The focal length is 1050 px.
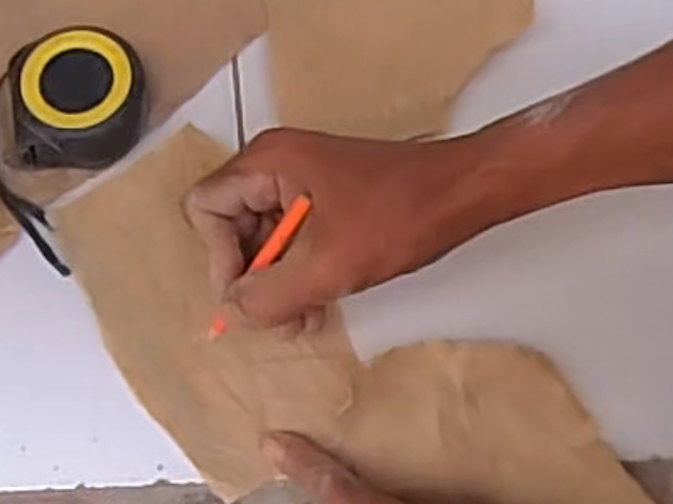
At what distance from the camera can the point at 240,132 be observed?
0.569m

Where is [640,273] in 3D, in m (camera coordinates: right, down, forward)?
(0.153, 0.011, 0.586)

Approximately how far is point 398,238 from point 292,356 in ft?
0.331

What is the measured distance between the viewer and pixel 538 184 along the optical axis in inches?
18.56

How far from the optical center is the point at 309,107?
1.902 feet

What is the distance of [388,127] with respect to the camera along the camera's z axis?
1.915 feet

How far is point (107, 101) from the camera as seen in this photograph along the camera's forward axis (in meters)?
0.525

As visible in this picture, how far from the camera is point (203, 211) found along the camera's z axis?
18.79 inches

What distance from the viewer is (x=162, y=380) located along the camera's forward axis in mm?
517

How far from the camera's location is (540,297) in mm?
573

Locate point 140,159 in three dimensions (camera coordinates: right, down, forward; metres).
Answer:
(-0.104, -0.049, 0.543)

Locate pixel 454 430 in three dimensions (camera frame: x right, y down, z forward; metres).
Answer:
(0.054, 0.086, 0.531)

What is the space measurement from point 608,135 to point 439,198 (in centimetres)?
7.2

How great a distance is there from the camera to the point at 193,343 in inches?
20.73
